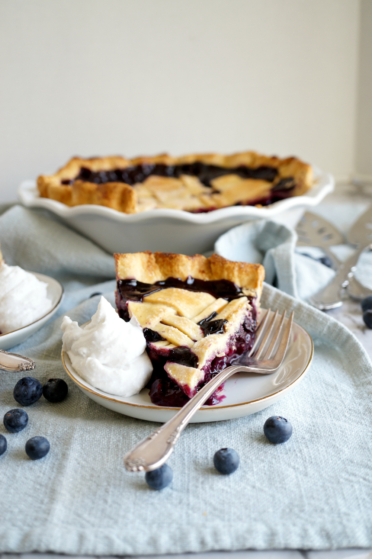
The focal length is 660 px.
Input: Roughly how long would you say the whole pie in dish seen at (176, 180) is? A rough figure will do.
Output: 278 millimeters
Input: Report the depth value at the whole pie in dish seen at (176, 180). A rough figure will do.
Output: 703 millimeters
